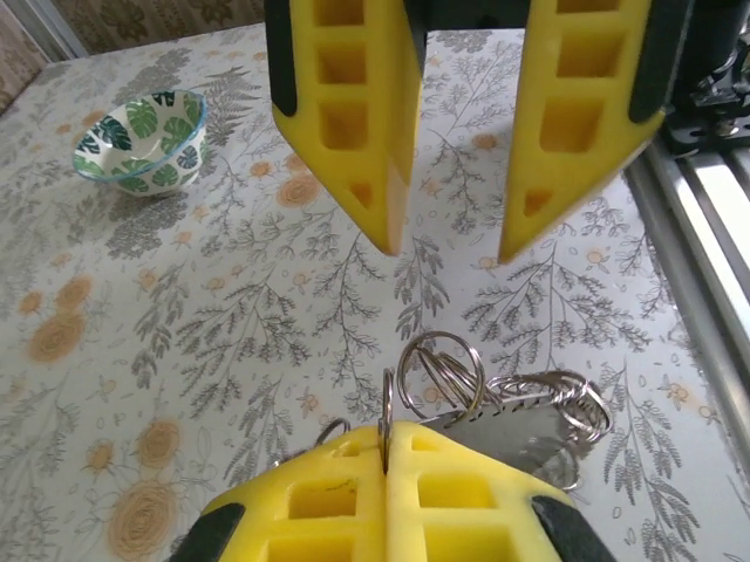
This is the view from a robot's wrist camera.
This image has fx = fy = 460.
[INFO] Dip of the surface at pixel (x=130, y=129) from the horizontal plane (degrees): 67
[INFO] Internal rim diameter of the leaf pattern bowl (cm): 11.3
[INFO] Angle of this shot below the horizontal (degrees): 52
